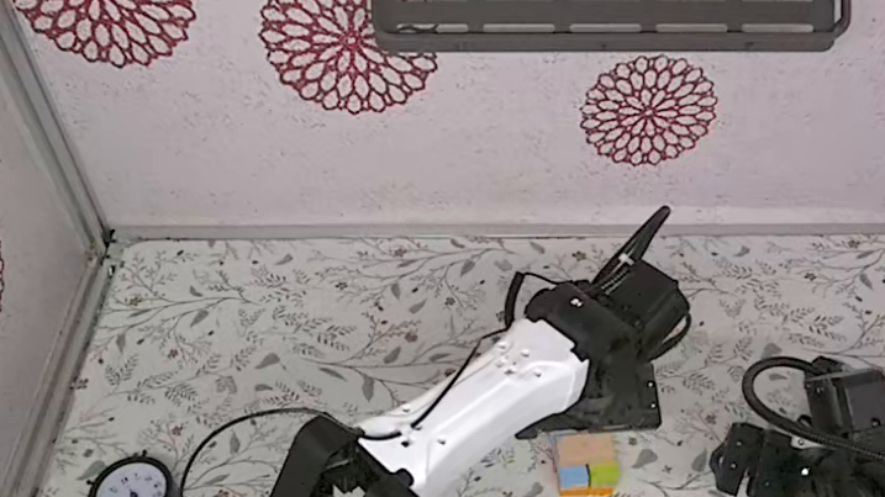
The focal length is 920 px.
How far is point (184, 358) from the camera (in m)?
1.108
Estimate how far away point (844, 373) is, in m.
0.728
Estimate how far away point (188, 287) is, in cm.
117.7
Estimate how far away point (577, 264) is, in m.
1.213
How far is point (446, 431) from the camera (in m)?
0.597
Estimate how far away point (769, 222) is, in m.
1.284
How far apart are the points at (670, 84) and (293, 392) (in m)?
0.589
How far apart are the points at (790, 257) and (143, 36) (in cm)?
84.7
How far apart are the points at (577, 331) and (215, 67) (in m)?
0.643
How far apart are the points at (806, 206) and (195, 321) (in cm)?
83.1
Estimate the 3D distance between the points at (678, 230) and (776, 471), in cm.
50.4
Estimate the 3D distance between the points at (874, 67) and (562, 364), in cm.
69.5
